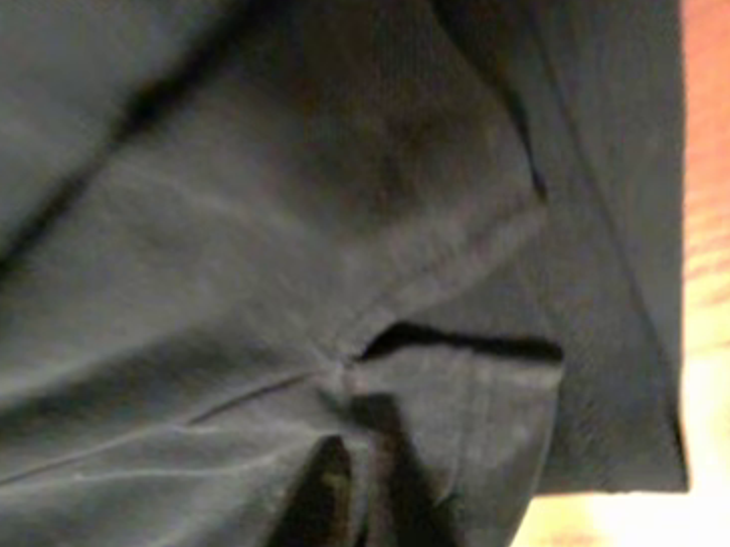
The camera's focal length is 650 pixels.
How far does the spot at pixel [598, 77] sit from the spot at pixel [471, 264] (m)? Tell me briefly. About 0.045 metres, straight-line.
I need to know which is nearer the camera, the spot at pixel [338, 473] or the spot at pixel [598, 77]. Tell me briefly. The closer one is the spot at pixel [338, 473].
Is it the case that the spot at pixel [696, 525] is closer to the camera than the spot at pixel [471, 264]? no
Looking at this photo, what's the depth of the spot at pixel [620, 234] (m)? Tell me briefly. The camera is 0.133 metres from the spot at pixel [620, 234].
